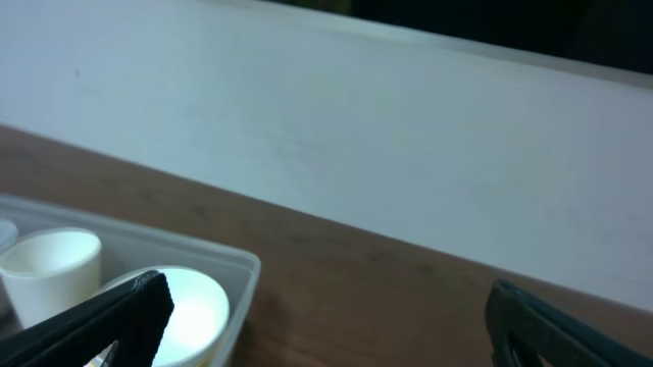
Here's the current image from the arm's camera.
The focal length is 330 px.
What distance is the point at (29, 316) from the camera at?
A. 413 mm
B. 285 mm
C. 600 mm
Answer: B
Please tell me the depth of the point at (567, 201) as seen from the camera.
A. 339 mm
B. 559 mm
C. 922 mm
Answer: B
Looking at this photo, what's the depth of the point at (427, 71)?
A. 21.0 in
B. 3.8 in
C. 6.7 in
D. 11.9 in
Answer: A
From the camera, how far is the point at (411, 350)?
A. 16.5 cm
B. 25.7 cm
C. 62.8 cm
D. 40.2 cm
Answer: D
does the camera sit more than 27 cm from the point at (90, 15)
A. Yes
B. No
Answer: A
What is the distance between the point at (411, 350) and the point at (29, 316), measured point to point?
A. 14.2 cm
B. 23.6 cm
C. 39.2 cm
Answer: C
